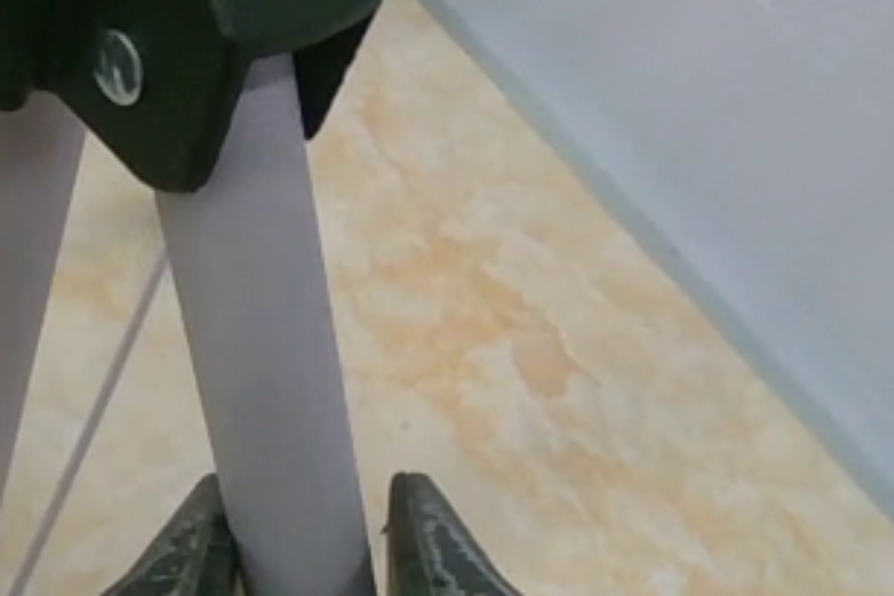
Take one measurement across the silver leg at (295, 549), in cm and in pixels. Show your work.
True size ≈ 1.2 cm
Opposite edges: (245, 558), (366, 538)
Size in the image = √((366 - 245)² + (558 - 538)²) = 123 px
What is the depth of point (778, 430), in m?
0.464
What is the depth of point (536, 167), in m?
0.506
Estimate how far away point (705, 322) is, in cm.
48.5
